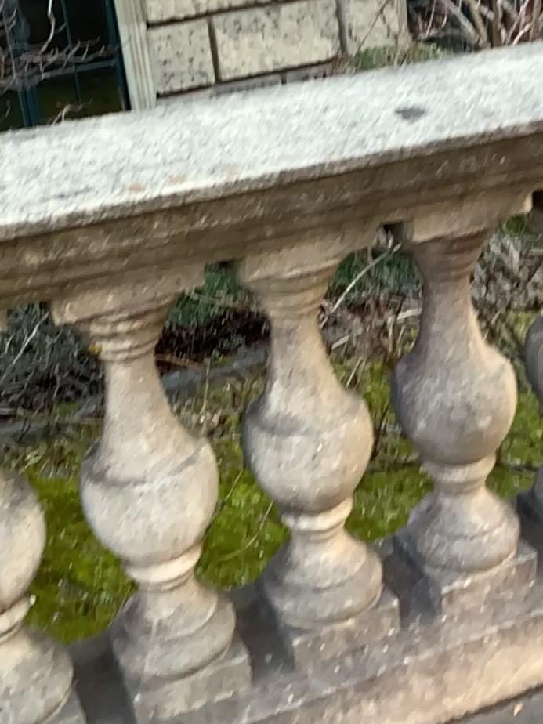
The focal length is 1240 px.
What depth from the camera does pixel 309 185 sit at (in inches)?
60.9

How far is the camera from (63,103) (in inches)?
130

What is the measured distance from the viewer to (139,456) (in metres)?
1.80

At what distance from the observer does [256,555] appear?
7.49 ft

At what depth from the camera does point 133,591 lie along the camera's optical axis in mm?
1939

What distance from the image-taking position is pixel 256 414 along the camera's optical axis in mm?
1904

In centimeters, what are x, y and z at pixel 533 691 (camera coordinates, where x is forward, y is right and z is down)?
(218, 45, 55)

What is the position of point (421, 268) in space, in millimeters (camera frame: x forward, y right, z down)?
(1926, 233, -146)

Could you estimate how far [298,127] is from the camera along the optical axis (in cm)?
160

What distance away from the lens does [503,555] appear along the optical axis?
2.14 meters

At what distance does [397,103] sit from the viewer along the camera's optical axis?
167 cm

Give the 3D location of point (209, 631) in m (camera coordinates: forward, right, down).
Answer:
(1.95, -0.09, 0.40)

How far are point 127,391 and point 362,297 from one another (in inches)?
54.5
